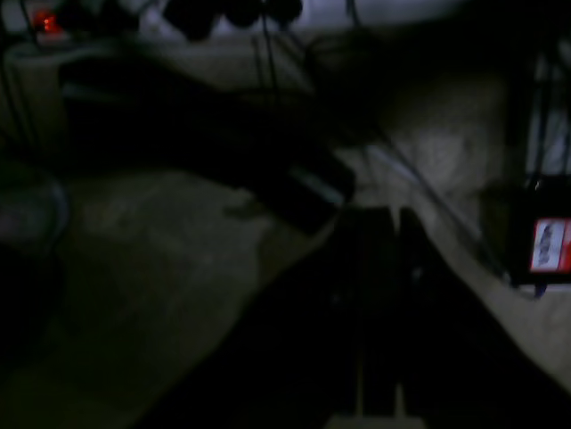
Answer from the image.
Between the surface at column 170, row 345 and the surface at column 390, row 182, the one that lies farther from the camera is the surface at column 170, row 345.
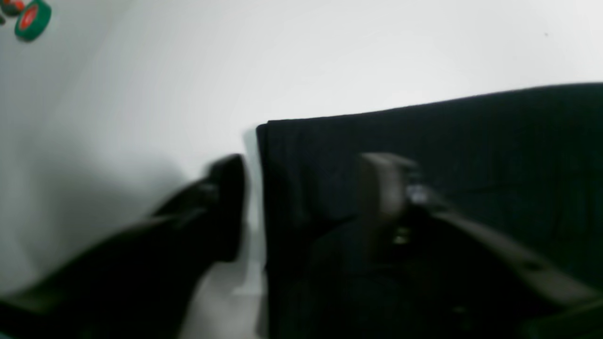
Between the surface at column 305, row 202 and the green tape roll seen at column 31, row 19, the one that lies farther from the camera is the green tape roll seen at column 31, row 19.
